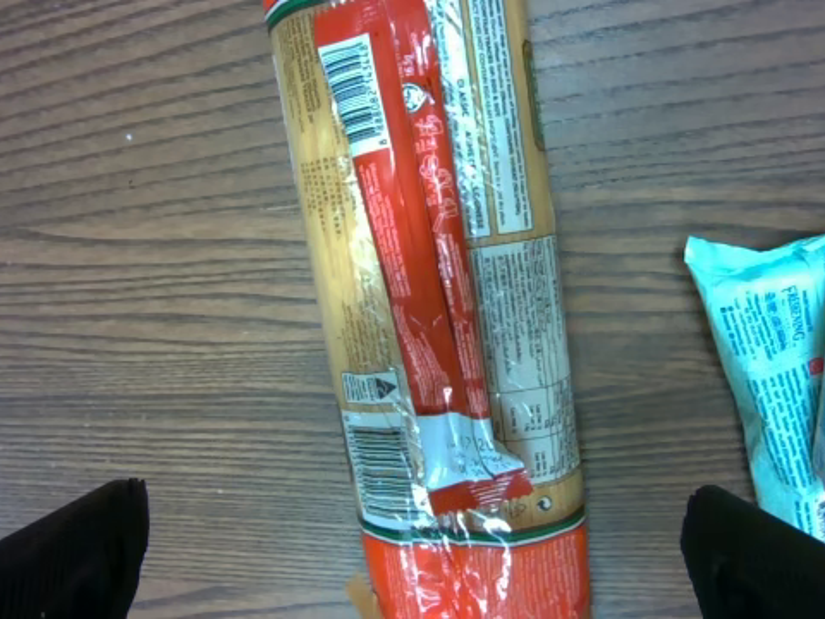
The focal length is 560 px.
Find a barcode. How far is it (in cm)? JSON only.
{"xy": [346, 57], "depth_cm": 16.0}
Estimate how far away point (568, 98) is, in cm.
19.1
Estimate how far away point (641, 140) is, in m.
0.190
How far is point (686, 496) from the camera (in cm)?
21.1
